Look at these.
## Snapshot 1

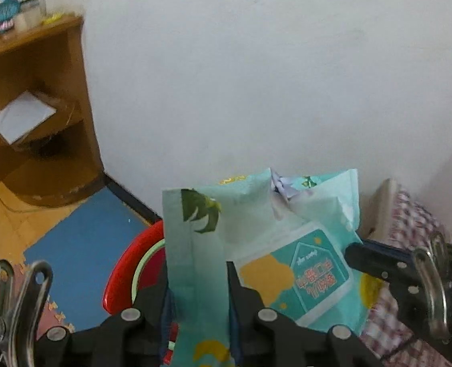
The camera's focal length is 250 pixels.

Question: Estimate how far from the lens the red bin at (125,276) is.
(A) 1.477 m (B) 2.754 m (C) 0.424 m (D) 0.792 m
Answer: (C) 0.424 m

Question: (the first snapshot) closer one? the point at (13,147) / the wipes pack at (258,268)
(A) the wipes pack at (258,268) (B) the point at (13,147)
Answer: (A) the wipes pack at (258,268)

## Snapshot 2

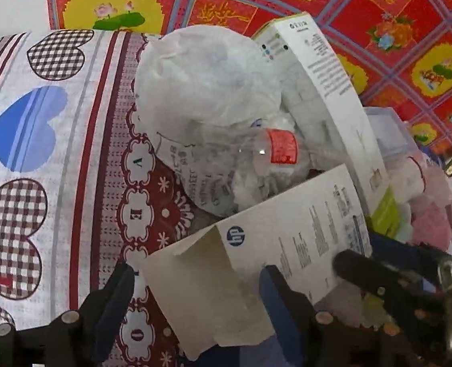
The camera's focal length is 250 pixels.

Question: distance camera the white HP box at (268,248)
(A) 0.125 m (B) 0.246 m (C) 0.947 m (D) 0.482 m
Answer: (A) 0.125 m

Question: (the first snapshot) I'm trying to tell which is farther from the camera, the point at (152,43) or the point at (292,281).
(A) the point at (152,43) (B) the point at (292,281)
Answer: (A) the point at (152,43)

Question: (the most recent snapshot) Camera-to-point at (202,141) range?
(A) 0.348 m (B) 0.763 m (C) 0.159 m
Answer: (C) 0.159 m

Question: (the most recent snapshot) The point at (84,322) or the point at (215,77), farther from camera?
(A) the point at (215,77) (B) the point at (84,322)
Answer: (A) the point at (215,77)

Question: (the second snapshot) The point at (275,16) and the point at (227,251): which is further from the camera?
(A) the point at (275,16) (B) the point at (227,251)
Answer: (A) the point at (275,16)

